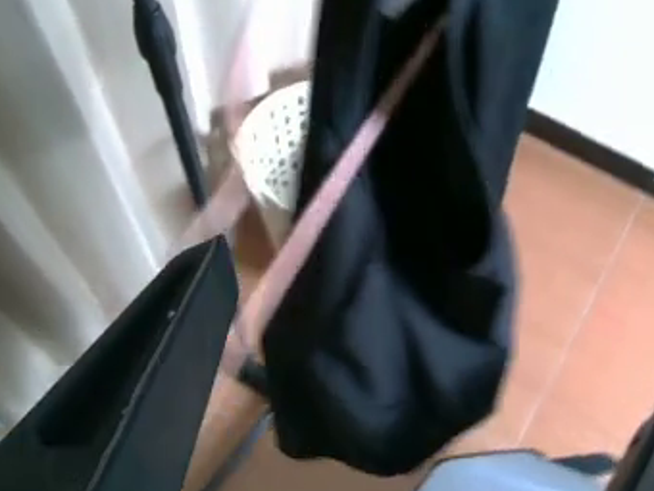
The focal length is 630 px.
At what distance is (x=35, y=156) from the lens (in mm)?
913

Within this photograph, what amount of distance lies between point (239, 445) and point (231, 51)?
71.8cm

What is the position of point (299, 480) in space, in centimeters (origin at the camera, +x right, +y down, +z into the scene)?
(-4.9, 43.0, 114.1)

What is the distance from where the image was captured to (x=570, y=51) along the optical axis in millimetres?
1437

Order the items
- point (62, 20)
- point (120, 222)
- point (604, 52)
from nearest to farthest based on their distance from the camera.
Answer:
point (62, 20) < point (120, 222) < point (604, 52)

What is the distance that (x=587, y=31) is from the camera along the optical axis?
1.38 metres

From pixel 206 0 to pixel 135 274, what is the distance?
0.51 metres

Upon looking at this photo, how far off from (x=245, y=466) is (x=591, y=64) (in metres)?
1.17

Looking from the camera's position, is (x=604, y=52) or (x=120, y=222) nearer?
(x=120, y=222)

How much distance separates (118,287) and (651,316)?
44.25 inches

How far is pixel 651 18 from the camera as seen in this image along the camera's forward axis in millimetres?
1257

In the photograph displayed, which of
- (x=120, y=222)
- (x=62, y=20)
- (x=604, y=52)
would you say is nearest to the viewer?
(x=62, y=20)

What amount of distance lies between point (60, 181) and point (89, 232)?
0.14 meters

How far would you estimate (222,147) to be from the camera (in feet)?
4.25

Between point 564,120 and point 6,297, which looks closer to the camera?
point 6,297

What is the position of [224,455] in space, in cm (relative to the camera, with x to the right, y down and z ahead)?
(-18.6, 38.9, 117.5)

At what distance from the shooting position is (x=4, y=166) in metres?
0.89

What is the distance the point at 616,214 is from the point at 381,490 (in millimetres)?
898

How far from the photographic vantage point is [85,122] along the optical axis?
0.93 meters

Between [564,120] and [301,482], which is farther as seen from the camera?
[564,120]

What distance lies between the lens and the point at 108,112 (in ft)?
3.42

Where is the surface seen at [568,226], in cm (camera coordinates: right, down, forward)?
(59.5, -4.9, 147.8)

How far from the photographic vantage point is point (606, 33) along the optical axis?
1347mm
